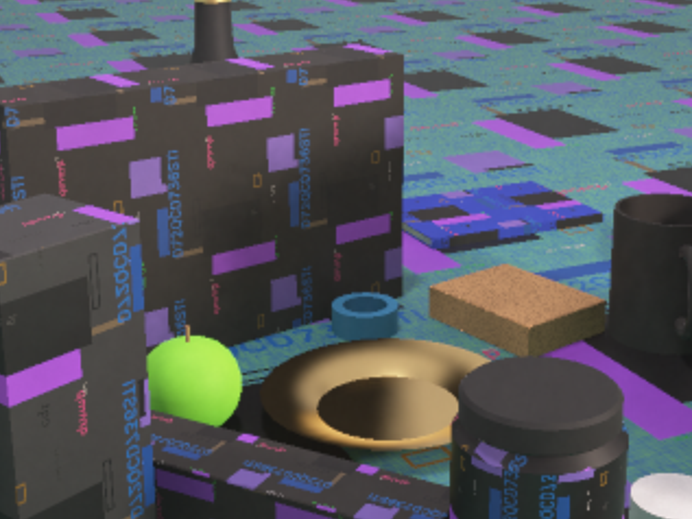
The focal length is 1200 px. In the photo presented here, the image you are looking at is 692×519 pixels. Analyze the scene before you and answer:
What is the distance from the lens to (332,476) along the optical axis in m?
0.60

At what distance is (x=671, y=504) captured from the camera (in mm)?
608

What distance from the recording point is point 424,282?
3.153ft

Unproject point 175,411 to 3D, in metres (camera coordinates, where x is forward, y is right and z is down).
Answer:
(0.694, -0.096, 0.086)

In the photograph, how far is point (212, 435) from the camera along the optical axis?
64.0 centimetres

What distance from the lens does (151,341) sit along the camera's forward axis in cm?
80.3

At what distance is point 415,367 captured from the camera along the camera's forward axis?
788 millimetres

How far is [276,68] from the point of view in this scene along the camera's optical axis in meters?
0.81

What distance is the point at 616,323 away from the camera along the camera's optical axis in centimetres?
84.2

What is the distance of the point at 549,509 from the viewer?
48.9cm
